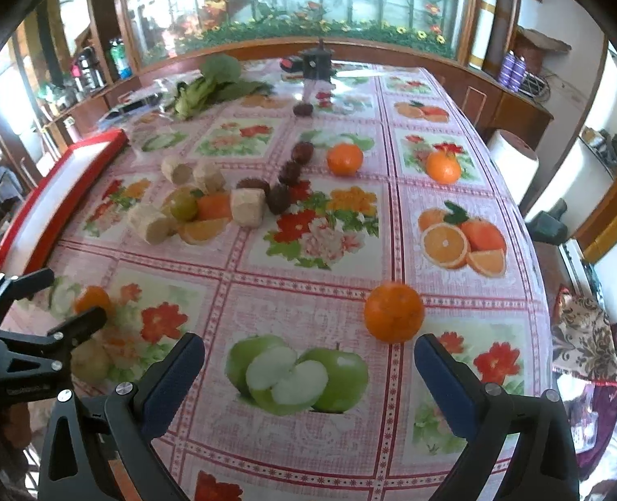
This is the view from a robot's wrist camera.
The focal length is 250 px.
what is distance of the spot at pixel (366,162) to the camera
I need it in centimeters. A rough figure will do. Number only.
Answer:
24
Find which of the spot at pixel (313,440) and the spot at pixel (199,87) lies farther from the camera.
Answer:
spot at pixel (199,87)
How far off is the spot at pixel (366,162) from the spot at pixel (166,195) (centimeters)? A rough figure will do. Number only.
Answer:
21
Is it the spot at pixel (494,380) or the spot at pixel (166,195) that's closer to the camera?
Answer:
spot at pixel (494,380)
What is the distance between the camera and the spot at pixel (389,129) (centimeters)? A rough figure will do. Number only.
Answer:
28
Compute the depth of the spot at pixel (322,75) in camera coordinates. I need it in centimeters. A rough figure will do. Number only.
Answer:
40
